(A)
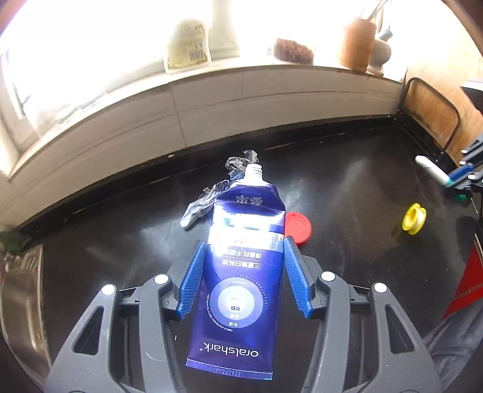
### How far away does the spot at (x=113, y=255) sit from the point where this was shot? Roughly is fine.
Around 24 cm

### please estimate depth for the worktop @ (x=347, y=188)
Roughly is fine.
Around 31 cm

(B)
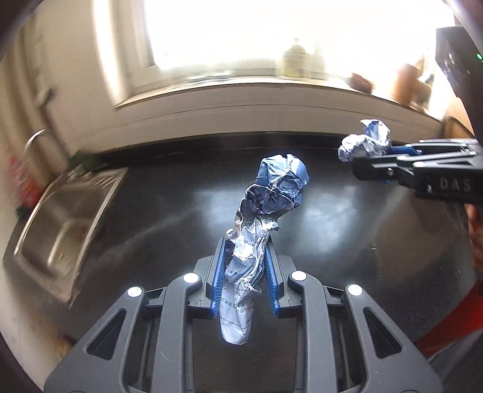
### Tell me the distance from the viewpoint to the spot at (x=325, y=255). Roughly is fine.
Around 26 cm

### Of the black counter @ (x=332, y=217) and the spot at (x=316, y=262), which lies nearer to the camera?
The spot at (x=316, y=262)

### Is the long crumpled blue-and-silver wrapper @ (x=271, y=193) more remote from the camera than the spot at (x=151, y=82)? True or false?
False

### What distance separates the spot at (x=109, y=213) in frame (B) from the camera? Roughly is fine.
Around 34 cm

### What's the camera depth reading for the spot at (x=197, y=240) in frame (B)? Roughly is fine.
Around 29 cm

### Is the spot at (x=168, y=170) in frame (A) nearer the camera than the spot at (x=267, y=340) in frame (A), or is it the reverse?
The spot at (x=267, y=340) in frame (A)

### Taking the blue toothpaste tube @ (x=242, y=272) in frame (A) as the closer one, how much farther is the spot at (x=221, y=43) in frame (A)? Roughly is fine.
Around 15 cm

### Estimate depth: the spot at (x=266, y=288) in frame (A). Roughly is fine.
Around 10 cm

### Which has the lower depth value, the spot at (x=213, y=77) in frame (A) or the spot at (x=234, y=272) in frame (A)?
The spot at (x=234, y=272) in frame (A)

